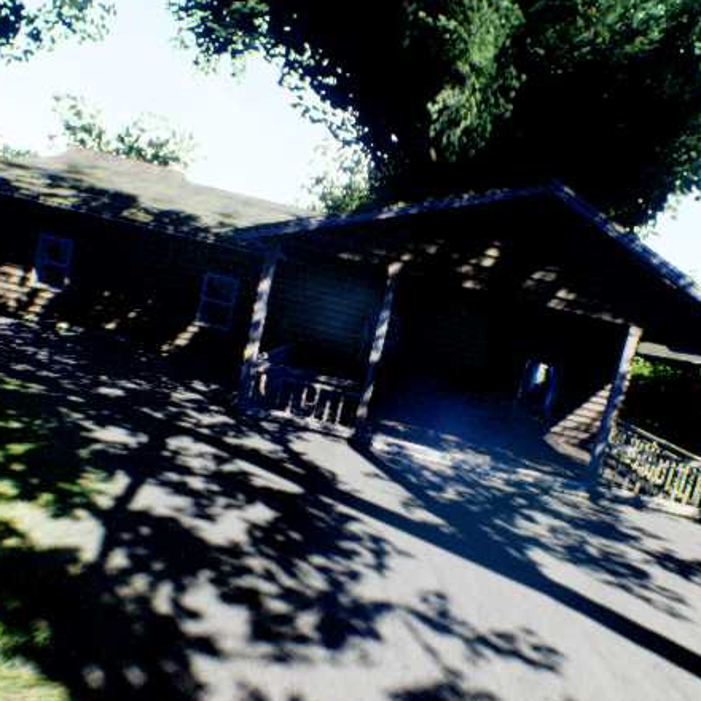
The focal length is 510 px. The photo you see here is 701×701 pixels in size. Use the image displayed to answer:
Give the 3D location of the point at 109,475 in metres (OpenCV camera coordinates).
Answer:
(-3.00, 1.59, 6.58)

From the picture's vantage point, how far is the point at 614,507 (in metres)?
9.81

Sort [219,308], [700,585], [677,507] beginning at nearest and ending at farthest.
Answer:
[700,585] < [677,507] < [219,308]

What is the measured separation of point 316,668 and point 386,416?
9.43 metres

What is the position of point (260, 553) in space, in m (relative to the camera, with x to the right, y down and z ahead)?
(-0.93, 2.16, 5.41)

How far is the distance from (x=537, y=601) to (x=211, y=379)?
1003cm

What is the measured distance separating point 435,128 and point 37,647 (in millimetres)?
18469

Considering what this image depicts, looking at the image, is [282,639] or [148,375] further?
[148,375]

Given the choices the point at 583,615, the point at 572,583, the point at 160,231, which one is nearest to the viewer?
the point at 583,615

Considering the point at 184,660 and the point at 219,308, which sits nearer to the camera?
the point at 184,660

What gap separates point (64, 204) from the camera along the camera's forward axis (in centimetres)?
1448

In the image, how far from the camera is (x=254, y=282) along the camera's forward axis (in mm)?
15545

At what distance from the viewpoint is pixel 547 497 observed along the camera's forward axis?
950 centimetres

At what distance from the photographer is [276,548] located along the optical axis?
5580 mm

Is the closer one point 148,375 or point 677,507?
point 677,507

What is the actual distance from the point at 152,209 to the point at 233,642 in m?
14.2

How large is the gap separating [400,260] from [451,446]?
4395 mm

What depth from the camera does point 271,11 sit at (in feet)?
77.0

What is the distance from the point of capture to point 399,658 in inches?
164

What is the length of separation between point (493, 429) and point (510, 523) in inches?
282

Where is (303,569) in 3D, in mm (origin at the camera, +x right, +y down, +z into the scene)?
(-470, 2286, 5267)

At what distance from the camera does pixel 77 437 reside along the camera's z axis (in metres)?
7.64

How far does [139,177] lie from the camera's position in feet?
63.9
